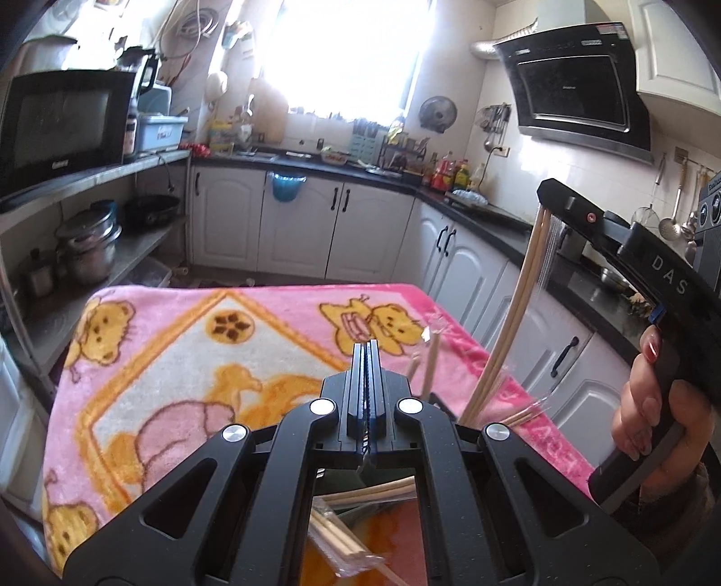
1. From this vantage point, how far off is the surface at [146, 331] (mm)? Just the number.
366
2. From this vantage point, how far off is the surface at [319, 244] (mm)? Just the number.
1532
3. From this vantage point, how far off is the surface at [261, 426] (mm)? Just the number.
300
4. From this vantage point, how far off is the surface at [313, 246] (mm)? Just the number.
1533
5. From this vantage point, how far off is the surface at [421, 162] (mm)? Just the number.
1785
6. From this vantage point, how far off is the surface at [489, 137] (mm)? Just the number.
1612
